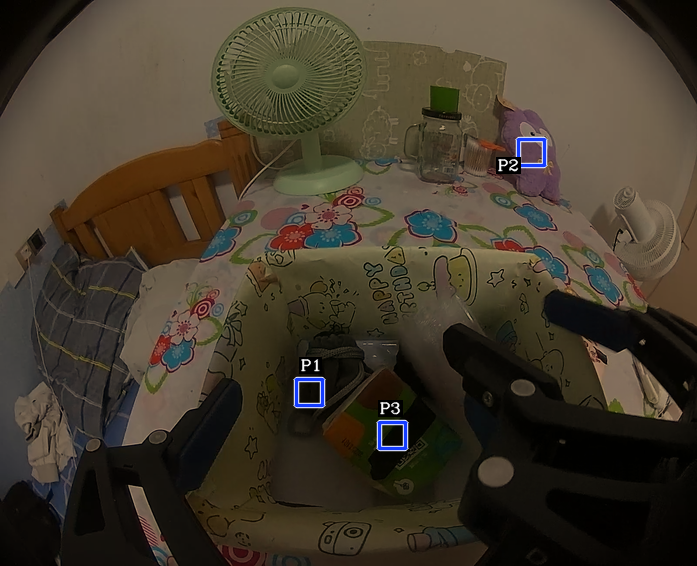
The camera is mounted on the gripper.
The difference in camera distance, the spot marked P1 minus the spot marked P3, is 3.4 cm.
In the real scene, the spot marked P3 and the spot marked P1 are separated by 6.2 cm, point to point.
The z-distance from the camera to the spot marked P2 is 38.8 cm.
